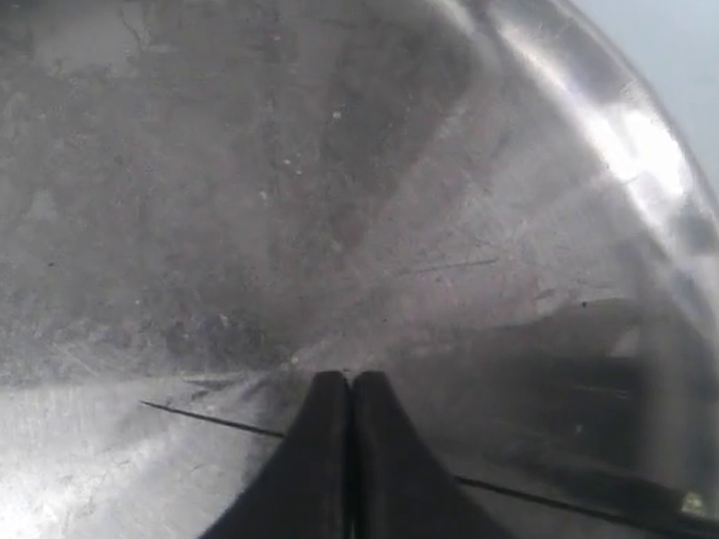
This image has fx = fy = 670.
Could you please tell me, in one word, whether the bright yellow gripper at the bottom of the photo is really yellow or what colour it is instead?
Black
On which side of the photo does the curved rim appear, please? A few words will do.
On the right side
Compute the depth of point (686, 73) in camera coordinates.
about 8.6 inches
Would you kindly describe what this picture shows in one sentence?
A close-up of a scratched, shiny metal surface with a raised curved edge, with a thin dark line running across it and dark gripper tips at the bottom.
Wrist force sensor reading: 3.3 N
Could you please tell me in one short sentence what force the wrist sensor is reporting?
The wrist force sensor is reporting 3.3 N.
